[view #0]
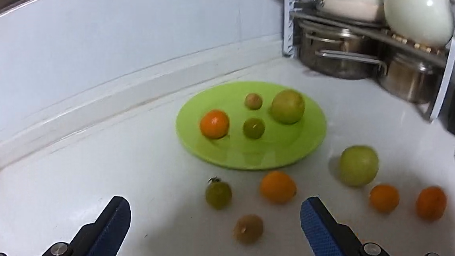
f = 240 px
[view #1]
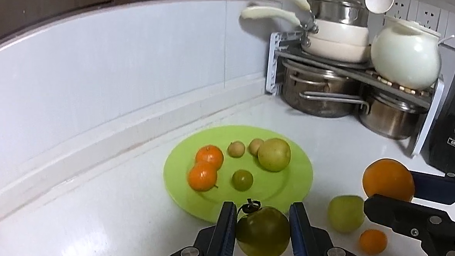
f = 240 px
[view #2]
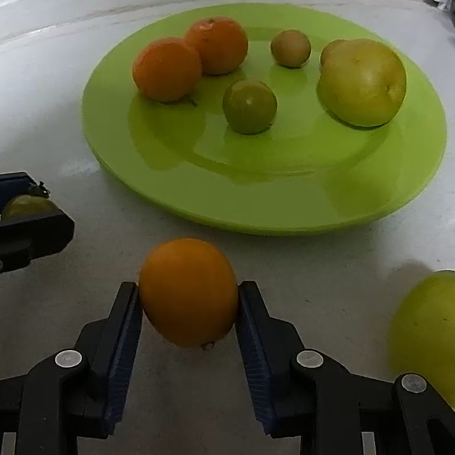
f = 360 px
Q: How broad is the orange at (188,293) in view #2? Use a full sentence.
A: The real width of the orange at (188,293) in view #2 is roughly 3.0 cm.
